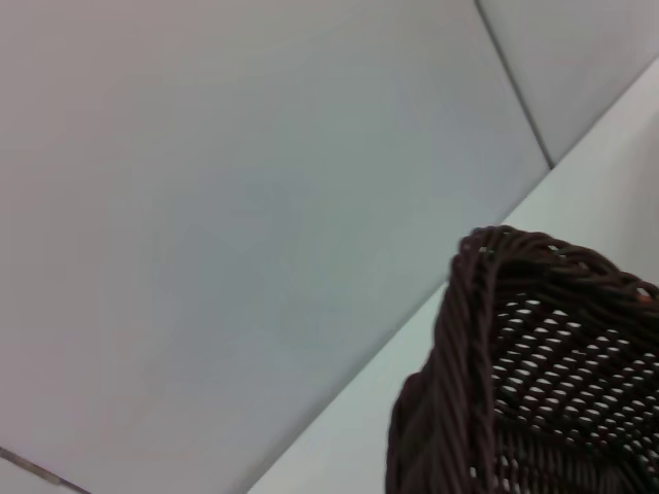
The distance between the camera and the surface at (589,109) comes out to 0.560 metres.
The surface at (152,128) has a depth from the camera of 0.356 metres.
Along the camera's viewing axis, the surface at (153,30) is 0.341 metres out.
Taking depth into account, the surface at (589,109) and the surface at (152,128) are 0.393 metres apart.
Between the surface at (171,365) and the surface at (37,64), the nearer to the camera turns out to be the surface at (37,64).
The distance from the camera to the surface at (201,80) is 0.364 metres.
